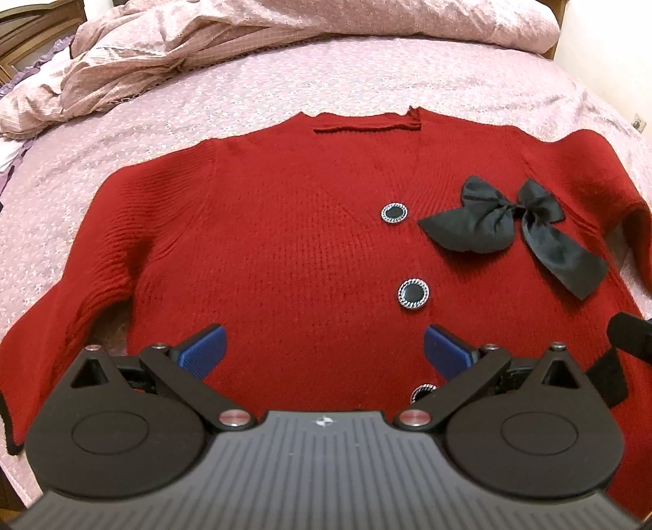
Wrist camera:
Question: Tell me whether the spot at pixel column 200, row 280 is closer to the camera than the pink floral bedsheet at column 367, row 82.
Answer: yes

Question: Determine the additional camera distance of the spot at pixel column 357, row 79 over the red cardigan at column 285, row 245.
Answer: 0.193 metres

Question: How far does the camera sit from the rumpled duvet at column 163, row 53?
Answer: 0.467 metres

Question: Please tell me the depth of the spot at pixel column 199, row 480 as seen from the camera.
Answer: 0.040 metres

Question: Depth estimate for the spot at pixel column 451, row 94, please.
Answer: 0.387 metres

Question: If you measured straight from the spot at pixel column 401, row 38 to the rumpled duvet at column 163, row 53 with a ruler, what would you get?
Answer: 0.529 metres

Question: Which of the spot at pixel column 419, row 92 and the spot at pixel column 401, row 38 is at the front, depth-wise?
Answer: the spot at pixel column 419, row 92

